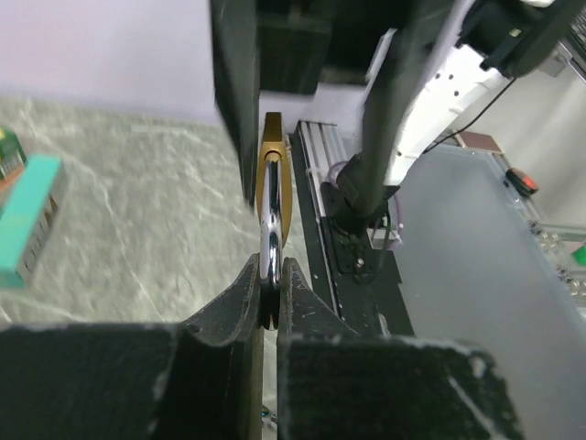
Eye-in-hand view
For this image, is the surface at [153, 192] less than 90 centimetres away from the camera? Yep.
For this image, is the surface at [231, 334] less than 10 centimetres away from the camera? Yep.
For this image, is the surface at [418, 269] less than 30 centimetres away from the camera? Nope.
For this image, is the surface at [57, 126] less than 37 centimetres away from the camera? Nope.
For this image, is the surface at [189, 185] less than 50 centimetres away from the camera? Nope.
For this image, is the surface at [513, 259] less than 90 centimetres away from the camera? Yep.
